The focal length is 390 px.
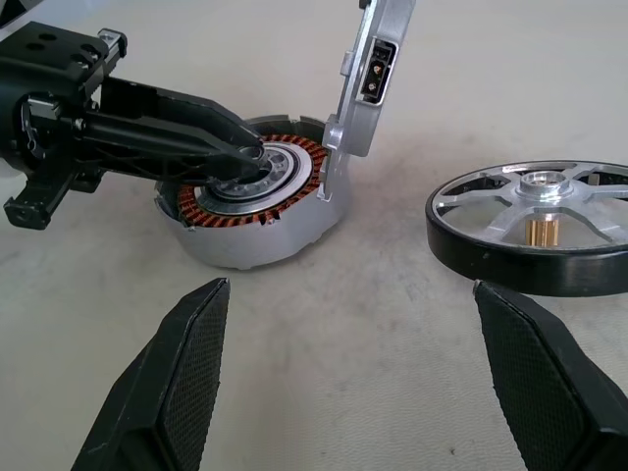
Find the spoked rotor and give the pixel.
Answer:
(530,230)

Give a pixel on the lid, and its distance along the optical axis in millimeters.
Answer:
[370,73], 115 millimeters

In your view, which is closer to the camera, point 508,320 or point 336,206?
point 508,320

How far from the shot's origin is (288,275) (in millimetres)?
165

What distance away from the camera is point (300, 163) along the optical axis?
0.567 feet

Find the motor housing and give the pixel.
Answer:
(250, 211)

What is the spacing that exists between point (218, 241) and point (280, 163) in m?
0.047

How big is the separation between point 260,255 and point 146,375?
0.309 ft

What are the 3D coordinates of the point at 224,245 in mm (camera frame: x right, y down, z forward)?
(-35, 4, 156)

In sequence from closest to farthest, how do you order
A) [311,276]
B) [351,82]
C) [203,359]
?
[203,359]
[351,82]
[311,276]

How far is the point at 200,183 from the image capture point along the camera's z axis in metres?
0.160

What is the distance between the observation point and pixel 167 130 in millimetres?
146

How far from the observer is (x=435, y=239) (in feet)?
0.452

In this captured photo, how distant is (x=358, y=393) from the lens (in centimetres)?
12.3

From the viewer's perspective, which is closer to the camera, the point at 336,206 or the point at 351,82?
the point at 351,82

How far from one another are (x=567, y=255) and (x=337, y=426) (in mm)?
83

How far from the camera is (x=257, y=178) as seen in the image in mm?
167

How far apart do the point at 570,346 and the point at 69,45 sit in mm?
187

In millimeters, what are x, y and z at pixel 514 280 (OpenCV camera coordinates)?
(62, 14, 116)

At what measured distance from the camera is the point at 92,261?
194 millimetres
